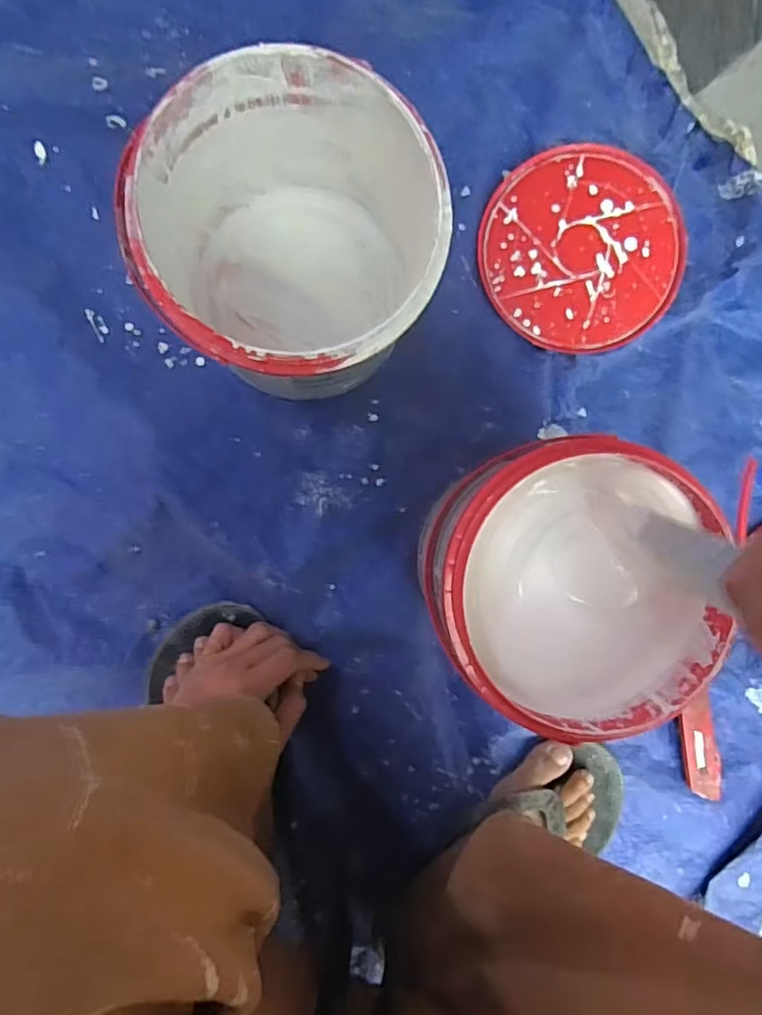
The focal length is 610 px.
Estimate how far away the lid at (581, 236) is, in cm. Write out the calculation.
Endpoints: (476, 248), (687, 248)
Physical size: about 18.6 cm
Size in pixels = 687 - 476 = 211 px
Distance = focal length * physical size / size in pixels = 610 * 18.6 / 211 = 53.8 cm
